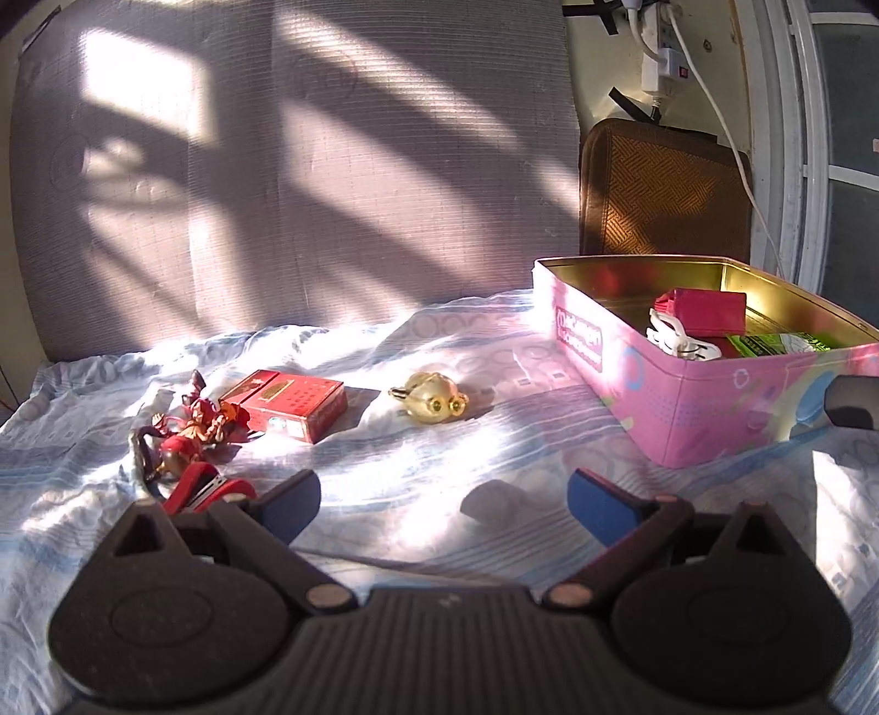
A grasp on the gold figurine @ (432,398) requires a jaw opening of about 42 mm.
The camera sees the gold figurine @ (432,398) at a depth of 268 mm.
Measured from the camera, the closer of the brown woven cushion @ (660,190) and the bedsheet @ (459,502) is the bedsheet.
